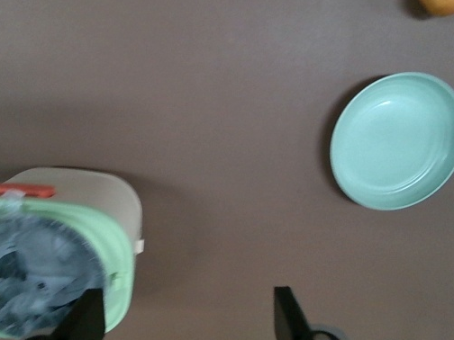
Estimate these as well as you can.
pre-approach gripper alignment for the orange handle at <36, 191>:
left 164 millimetres, then up 9 millimetres
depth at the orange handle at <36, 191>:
337 millimetres
